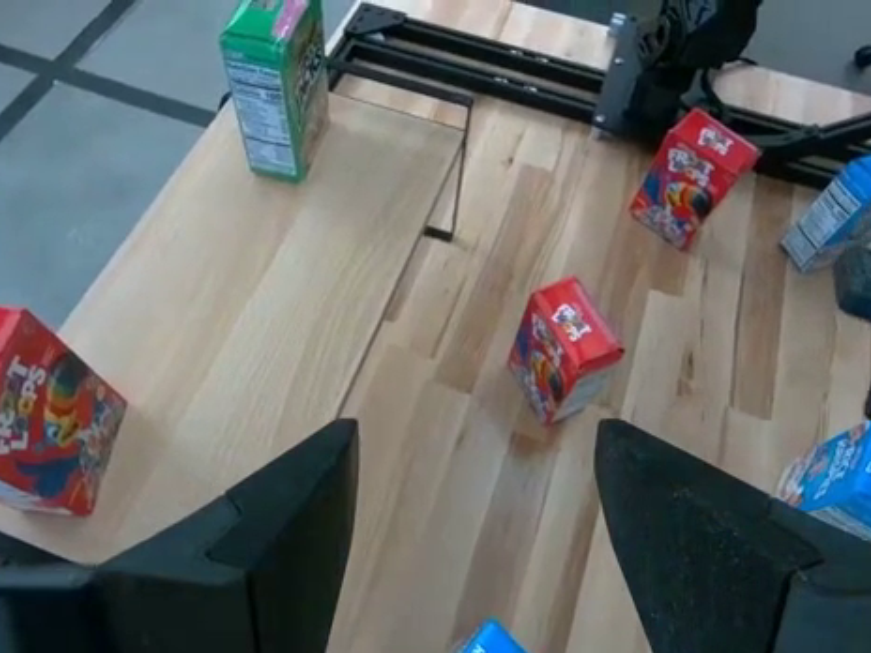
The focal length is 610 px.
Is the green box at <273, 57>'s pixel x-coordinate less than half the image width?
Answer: yes
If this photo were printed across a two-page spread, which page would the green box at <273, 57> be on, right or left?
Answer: left
